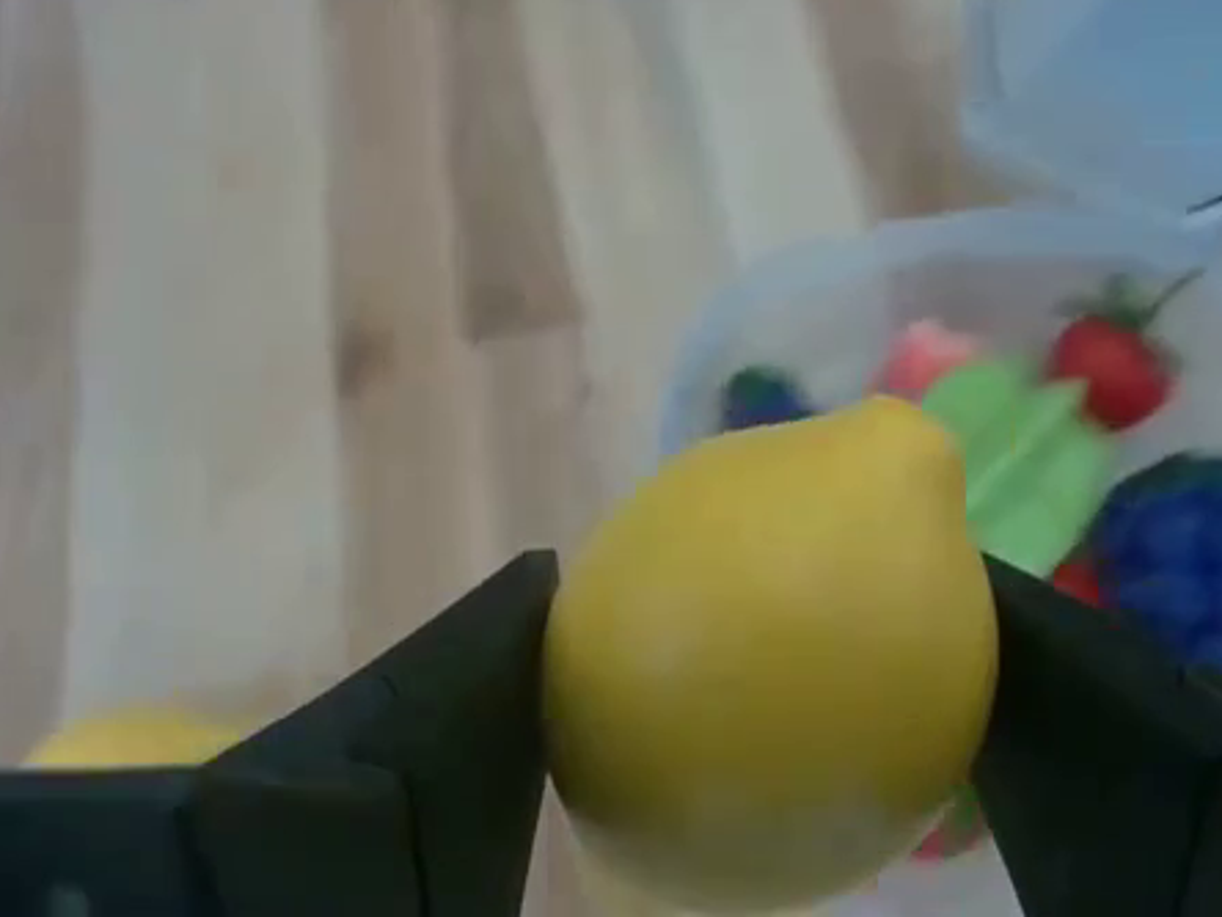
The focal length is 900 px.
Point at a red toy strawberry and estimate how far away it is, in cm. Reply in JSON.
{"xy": [1107, 353], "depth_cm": 22.6}
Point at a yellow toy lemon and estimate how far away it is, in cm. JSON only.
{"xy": [772, 673], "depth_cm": 7.1}
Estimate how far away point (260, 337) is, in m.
0.293
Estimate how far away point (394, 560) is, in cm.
26.4
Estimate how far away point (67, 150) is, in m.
0.326
